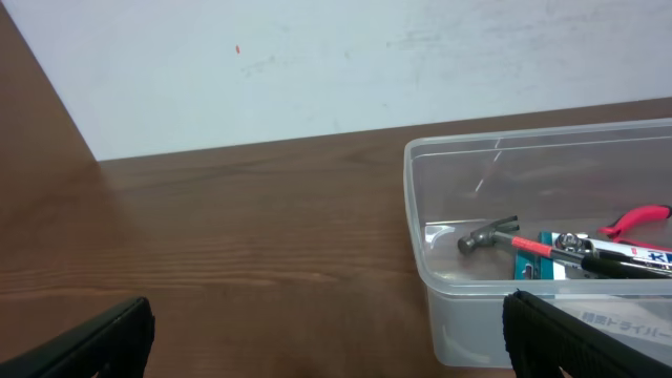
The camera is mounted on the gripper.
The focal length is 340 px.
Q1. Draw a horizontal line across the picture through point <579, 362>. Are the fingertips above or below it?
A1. above

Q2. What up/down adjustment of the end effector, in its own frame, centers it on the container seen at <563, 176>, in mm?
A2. down by 63 mm

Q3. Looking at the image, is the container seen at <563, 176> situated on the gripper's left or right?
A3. right

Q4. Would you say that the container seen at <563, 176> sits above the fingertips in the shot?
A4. yes

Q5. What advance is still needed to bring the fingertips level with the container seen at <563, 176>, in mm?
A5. 235 mm

